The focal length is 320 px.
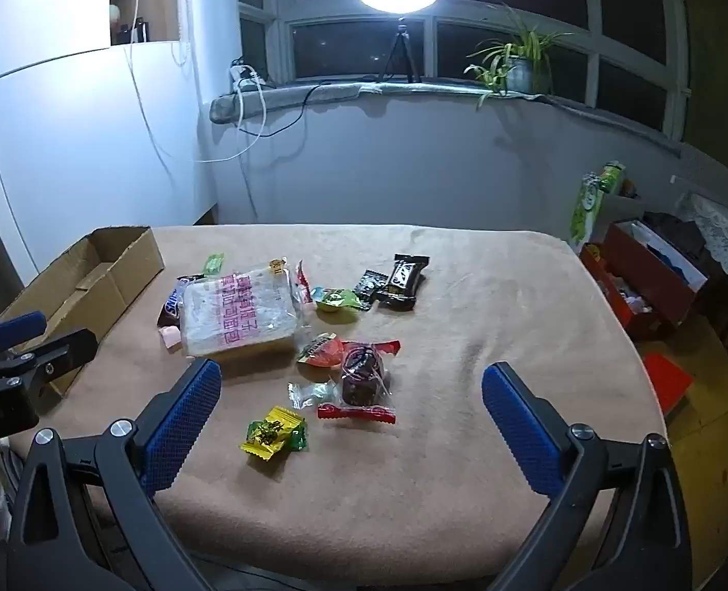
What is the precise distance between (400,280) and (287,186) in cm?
61.8

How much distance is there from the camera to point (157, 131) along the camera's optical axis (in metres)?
0.549

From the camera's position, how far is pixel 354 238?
1.483ft

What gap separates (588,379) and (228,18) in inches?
48.34

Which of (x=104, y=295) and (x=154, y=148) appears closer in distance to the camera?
(x=104, y=295)

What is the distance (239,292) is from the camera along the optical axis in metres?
0.270

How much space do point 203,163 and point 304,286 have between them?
706 millimetres

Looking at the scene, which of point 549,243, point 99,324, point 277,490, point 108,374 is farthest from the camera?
point 549,243

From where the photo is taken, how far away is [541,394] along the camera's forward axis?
243 mm

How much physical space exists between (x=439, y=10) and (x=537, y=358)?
129.3 centimetres

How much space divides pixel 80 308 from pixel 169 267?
160 millimetres

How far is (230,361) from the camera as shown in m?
0.264

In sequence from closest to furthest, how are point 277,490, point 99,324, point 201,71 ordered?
point 277,490, point 99,324, point 201,71

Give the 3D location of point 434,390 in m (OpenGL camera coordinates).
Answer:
(0.060, -0.081, -0.255)

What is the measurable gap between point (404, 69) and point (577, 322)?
787 millimetres

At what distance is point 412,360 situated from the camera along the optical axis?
28.1 centimetres

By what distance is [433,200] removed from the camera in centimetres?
82.1

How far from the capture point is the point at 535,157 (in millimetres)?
710

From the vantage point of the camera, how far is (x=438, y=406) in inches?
9.51

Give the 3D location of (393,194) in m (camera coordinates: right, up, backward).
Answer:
(0.080, 0.272, -0.821)

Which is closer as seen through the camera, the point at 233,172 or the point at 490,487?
the point at 490,487

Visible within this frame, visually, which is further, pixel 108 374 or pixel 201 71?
pixel 201 71

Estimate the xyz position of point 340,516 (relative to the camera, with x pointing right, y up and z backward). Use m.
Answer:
(-0.014, -0.145, -0.170)
